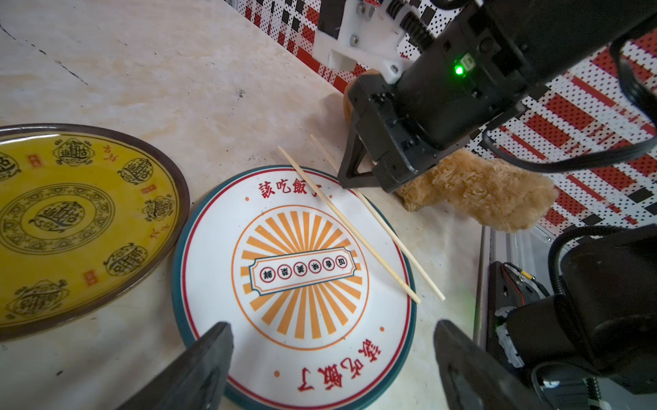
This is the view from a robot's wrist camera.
- Judging by the picture, is the shaggy tan plush toy at (505, 195) right of the gripper or left of it?
- Right.
- For a robot that picked up the stick at (304, 175), which way would it carry it to reach the plate at (94, 195), left or right in the frame?
- Left.
